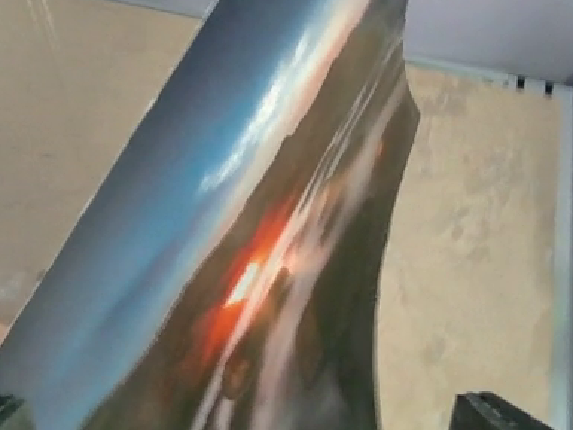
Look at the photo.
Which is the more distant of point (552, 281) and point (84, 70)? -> point (84, 70)
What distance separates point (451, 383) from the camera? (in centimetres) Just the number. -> 45.5
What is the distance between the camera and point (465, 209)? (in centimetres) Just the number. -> 55.2
